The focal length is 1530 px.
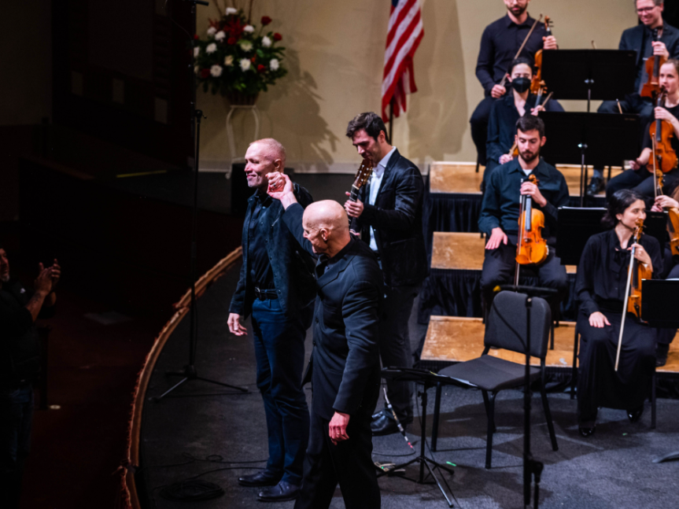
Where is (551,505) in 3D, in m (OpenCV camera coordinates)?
(0.94, 1.11, 6.79)

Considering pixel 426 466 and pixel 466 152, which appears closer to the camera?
pixel 426 466

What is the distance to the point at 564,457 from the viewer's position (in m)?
7.72

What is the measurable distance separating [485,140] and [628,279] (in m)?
5.22

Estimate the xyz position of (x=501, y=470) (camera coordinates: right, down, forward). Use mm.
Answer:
(784, 1047, 7425)

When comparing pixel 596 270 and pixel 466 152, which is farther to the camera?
pixel 466 152

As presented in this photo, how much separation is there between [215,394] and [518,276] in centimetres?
222

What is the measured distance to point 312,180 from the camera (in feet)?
55.2

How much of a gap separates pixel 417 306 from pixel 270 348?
5.38 metres

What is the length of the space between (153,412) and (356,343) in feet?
11.1

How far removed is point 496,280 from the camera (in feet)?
32.4

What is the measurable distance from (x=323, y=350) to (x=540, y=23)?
8190 millimetres

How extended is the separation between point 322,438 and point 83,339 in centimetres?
99

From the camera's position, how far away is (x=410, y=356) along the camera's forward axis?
26.4 ft

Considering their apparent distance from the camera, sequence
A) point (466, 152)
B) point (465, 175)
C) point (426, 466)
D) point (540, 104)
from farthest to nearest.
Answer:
1. point (466, 152)
2. point (465, 175)
3. point (540, 104)
4. point (426, 466)

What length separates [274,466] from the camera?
6966 millimetres

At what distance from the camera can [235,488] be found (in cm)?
695

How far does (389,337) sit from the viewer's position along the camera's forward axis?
7776mm

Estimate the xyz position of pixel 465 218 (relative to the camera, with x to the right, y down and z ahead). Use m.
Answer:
(1.02, -0.29, 12.46)

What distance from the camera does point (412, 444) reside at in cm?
786

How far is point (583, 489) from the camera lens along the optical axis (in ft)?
23.2

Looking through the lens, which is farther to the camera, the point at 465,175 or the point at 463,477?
the point at 465,175

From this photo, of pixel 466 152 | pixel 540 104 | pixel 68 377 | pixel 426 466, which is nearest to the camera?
pixel 68 377
